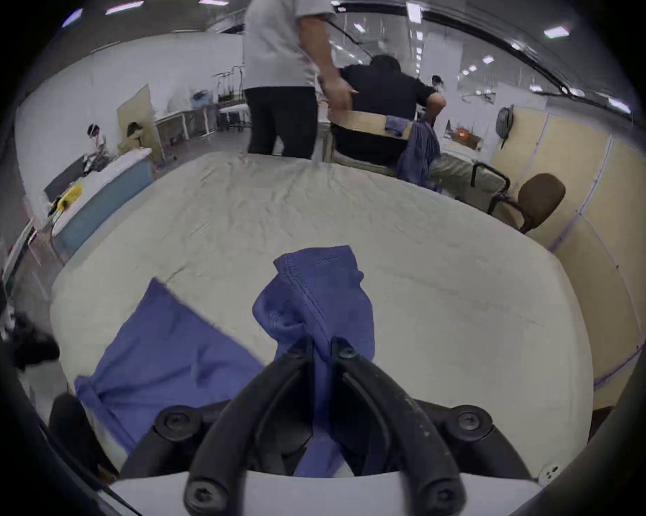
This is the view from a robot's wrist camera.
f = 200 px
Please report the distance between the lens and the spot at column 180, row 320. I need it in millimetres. 294 millimetres
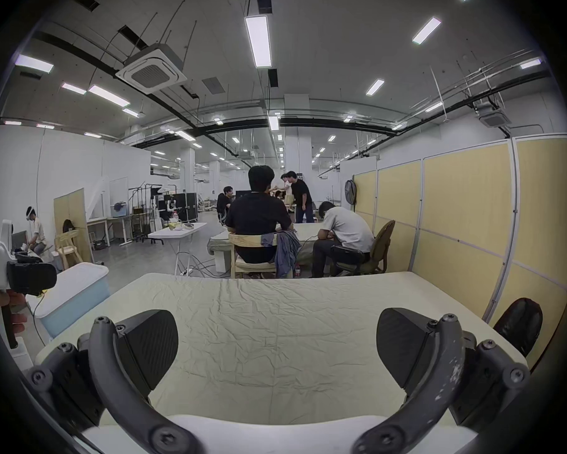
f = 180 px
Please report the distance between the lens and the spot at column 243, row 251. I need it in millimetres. 1472 millimetres
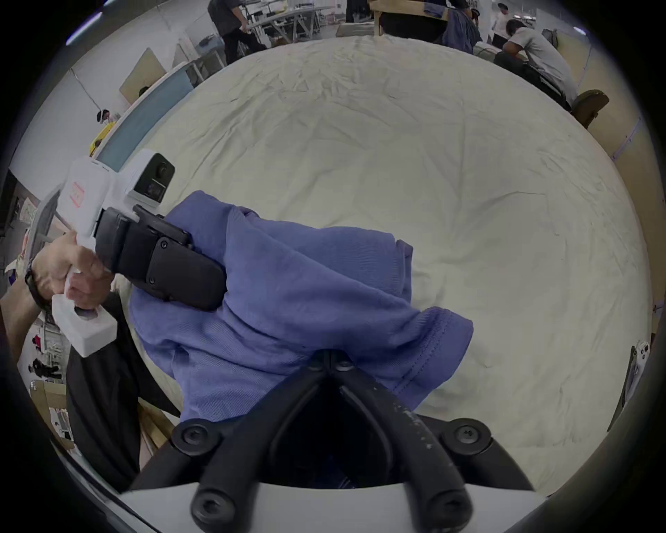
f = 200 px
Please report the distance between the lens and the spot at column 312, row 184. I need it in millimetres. 161 millimetres
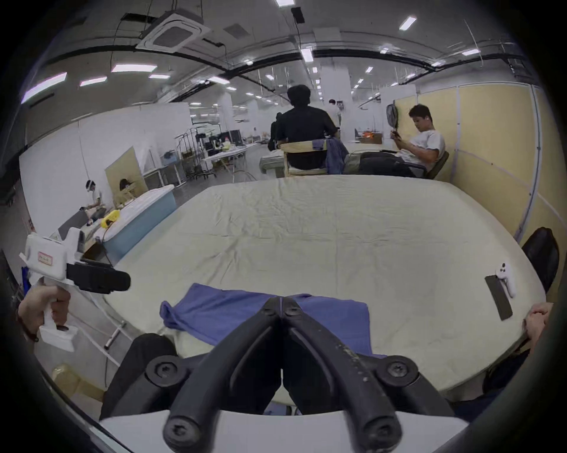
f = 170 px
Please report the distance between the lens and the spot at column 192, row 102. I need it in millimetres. 5607 millimetres
